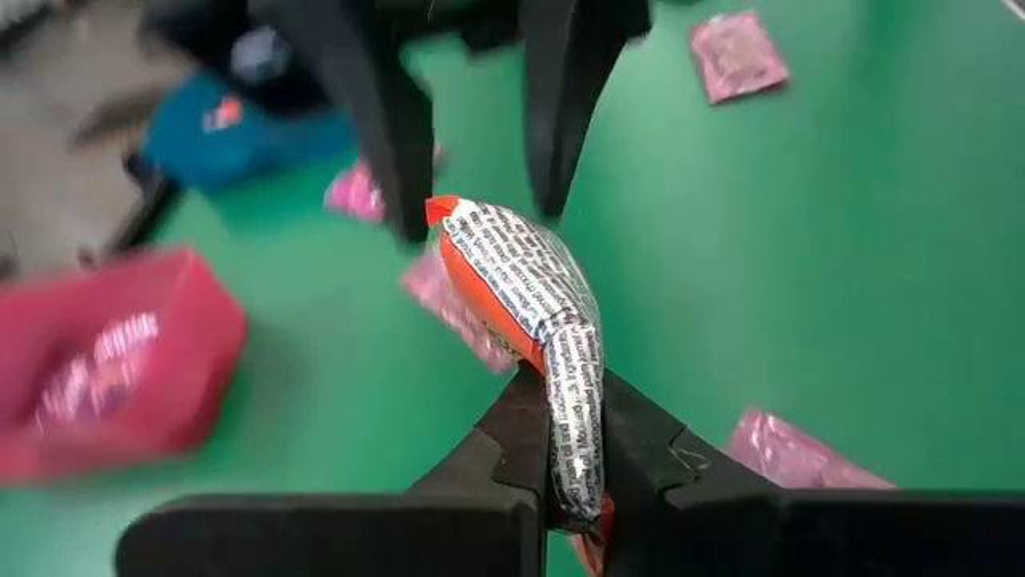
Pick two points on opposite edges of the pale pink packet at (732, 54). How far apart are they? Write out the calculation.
Real size ≈ 5.4 cm
Edge pixels: (699, 66), (770, 42)
Apparent size = √((770 − 699)² + (66 − 42)²) = 75 px
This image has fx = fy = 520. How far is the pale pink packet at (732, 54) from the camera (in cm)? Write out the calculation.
Depth = focal length × real size ÷ apparent size = 520 × 5.4 ÷ 75 = 37.4 cm
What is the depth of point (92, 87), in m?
3.446
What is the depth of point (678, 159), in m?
0.350
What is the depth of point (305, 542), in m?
0.035
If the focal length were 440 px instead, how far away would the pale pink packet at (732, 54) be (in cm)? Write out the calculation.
Depth = focal length × real size ÷ apparent size = 440 × 5.4 ÷ 75 = 31.7 cm
